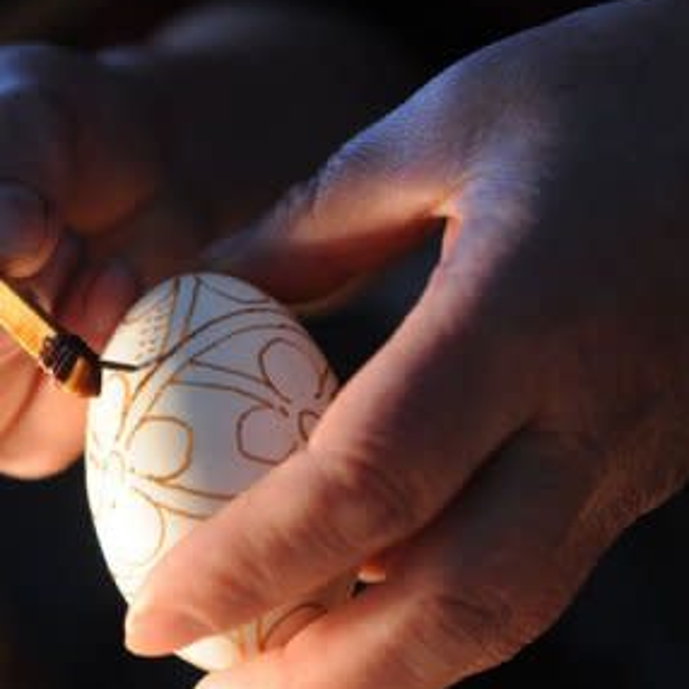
Operator: Tell me the actual length of the white egg at 198,432. (Unit: mm) Digits only.
Robot: 55
Operator: distance from camera to the white egg at 198,432 in mm? Digits only.
Robot: 262
